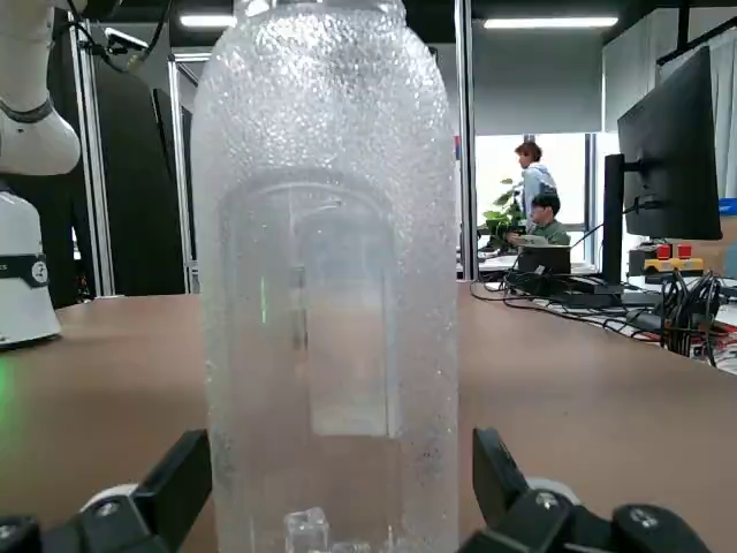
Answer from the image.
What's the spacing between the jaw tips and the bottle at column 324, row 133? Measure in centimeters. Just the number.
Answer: 10.0
